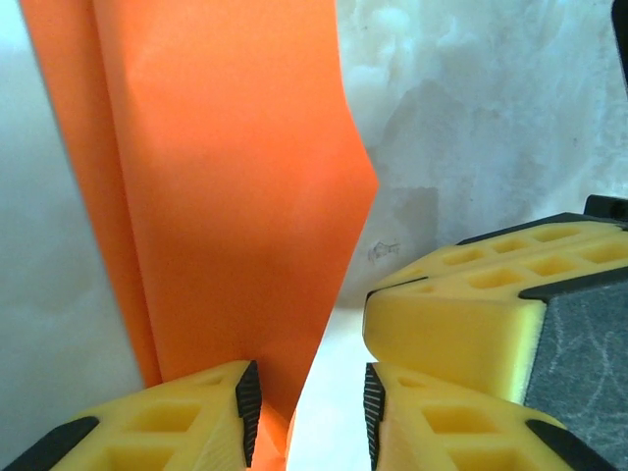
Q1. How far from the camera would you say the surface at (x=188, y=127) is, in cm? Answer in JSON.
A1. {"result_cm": 7.7}

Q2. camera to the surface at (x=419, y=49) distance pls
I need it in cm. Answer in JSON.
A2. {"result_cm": 11.5}

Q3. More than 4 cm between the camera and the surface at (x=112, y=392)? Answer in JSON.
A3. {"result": true}

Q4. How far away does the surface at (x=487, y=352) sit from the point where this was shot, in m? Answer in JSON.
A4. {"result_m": 0.073}

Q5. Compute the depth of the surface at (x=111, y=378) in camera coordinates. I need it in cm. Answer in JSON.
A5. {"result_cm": 7.5}

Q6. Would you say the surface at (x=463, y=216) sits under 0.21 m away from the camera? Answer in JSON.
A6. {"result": true}

